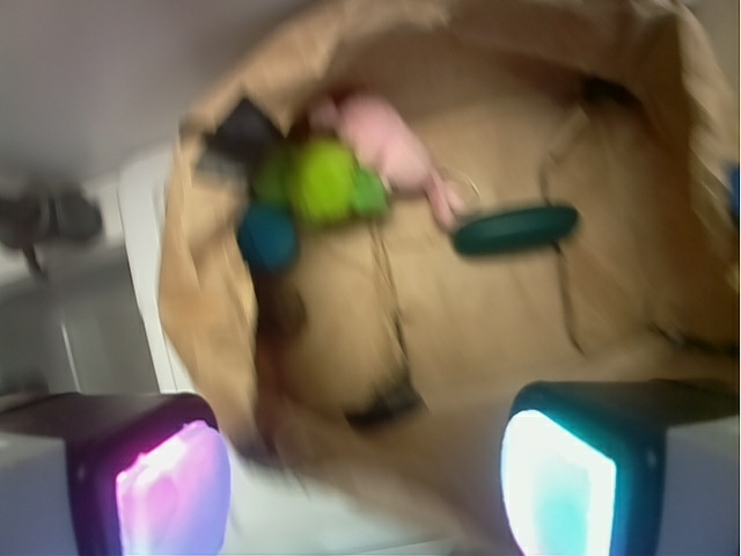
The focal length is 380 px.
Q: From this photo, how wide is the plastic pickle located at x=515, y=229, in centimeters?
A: 2.3 centimeters
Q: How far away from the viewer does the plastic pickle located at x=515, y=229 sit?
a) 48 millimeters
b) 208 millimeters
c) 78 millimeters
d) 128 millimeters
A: b
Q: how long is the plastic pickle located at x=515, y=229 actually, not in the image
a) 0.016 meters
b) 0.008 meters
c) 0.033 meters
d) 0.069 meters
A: d
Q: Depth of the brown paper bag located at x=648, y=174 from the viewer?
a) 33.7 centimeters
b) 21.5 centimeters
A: b
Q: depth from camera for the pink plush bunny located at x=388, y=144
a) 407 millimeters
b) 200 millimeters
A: b
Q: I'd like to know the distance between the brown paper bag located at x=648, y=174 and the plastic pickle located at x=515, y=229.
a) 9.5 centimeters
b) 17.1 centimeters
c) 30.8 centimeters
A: a
